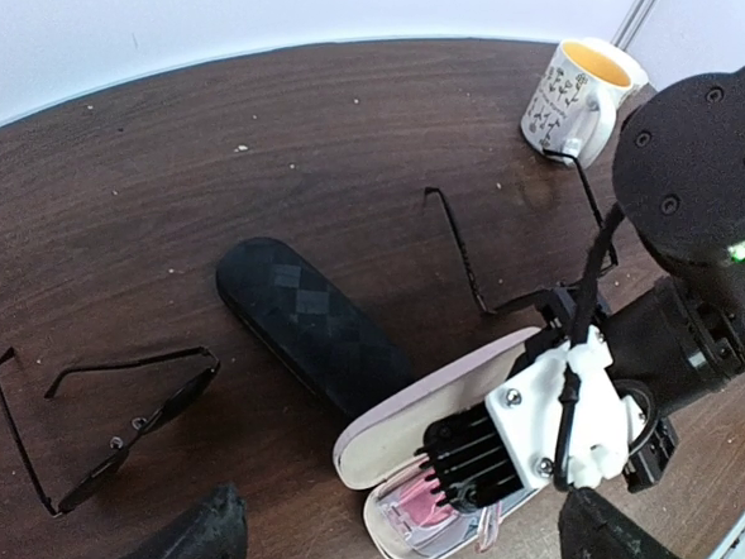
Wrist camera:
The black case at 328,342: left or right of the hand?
left
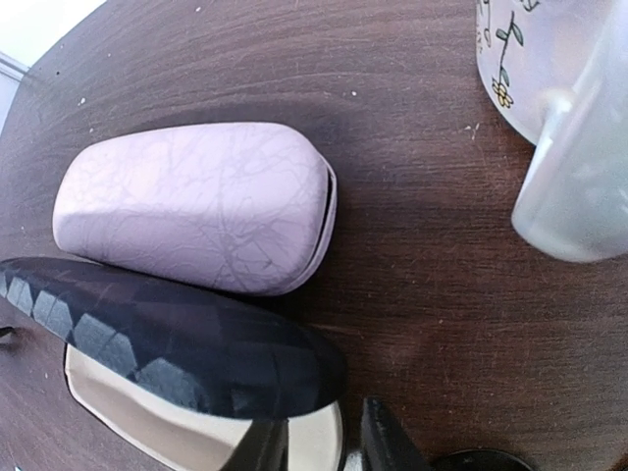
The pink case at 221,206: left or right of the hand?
left
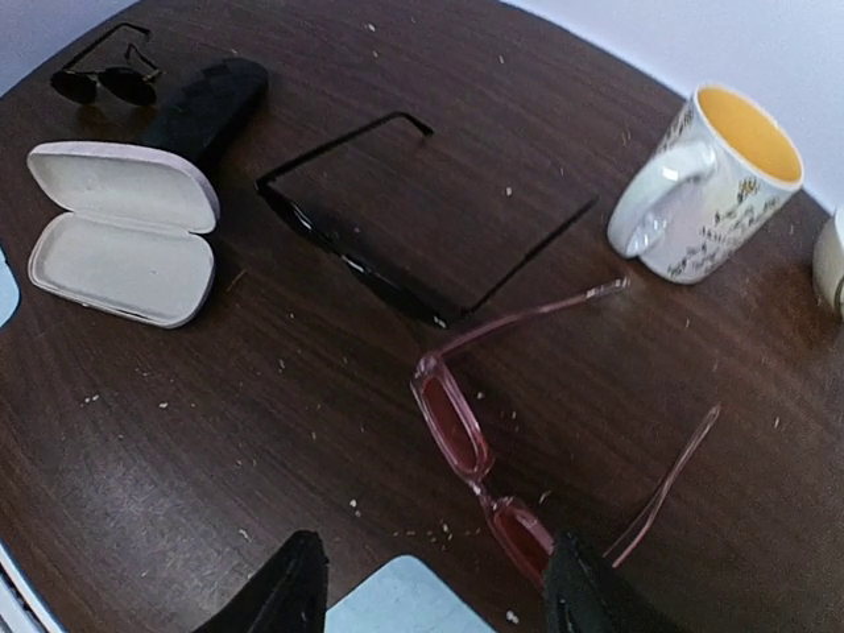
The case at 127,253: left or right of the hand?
left
